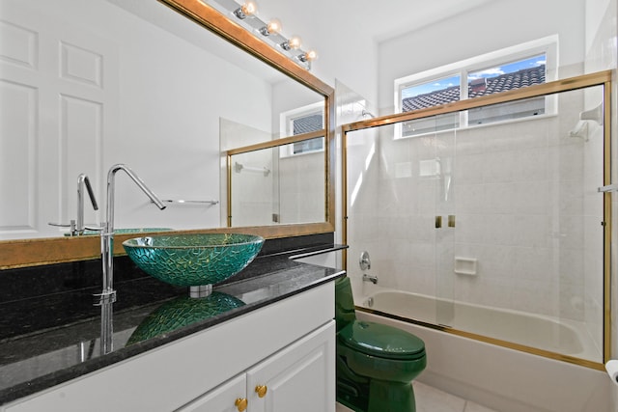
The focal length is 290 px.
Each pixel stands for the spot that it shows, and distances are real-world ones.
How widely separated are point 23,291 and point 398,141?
2330 mm

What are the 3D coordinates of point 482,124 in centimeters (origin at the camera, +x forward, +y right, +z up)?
(226, 134, 63)

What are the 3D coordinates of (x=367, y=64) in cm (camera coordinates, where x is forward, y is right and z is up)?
(257, 51, 124)

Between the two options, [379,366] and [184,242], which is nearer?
[184,242]

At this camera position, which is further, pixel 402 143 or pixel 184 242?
pixel 402 143

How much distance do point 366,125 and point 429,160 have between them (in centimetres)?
56

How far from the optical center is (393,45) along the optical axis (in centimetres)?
270

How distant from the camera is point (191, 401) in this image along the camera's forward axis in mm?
656

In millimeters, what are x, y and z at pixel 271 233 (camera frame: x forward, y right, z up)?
(1529, -194, -141)

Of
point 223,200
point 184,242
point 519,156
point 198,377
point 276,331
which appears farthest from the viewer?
point 519,156

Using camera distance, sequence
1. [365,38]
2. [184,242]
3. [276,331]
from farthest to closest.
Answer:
[365,38] > [184,242] > [276,331]

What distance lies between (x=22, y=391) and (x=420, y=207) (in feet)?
7.59

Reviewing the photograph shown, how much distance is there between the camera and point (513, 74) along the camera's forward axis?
2305 mm

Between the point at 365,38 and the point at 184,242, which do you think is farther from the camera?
the point at 365,38

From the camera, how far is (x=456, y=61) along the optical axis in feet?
7.94

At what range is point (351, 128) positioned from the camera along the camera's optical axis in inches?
89.4

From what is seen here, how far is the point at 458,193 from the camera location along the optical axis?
2.32m

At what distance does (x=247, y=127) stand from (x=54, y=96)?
2.40ft

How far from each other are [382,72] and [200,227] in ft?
7.71

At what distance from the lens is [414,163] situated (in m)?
2.35

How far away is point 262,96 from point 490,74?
6.54ft

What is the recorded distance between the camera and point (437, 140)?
2.22m

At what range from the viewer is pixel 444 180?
223 cm
